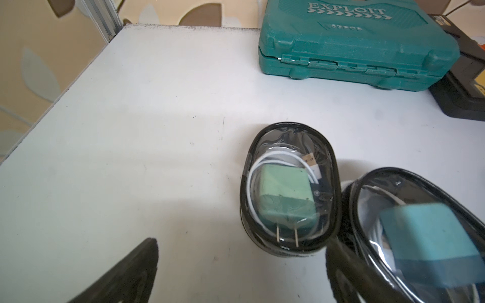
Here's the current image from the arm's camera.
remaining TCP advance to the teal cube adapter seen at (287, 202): 1.2 inches
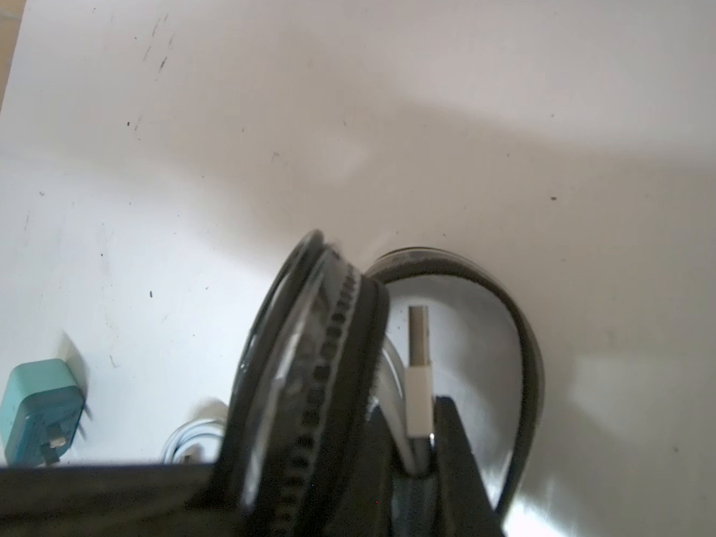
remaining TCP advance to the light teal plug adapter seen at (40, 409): 3.2 inches
